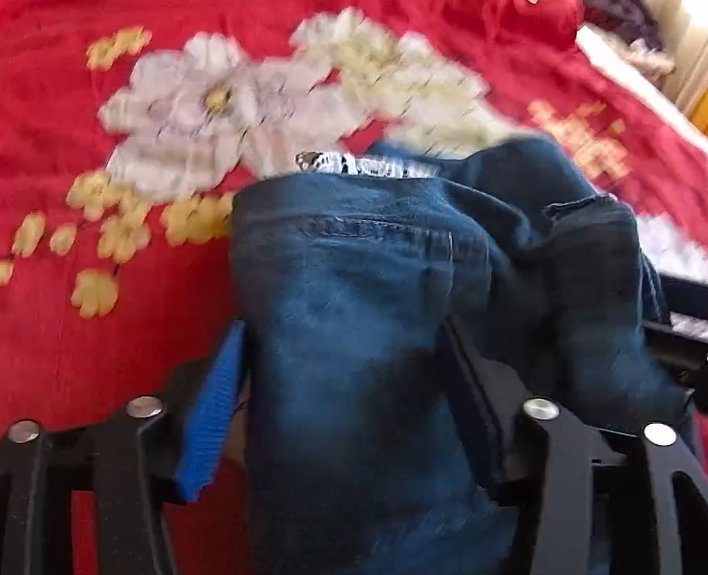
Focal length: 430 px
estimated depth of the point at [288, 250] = 14.1 cm
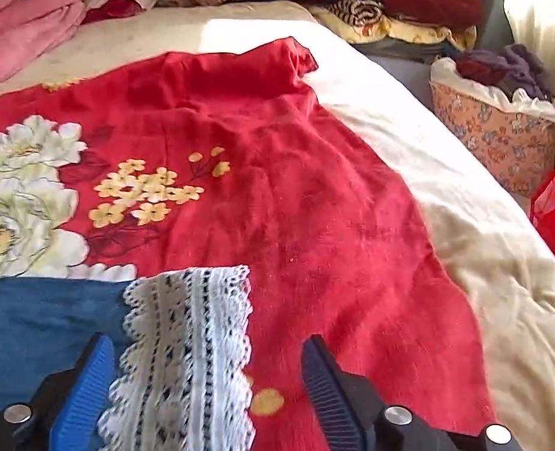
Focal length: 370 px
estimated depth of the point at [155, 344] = 15.9 cm
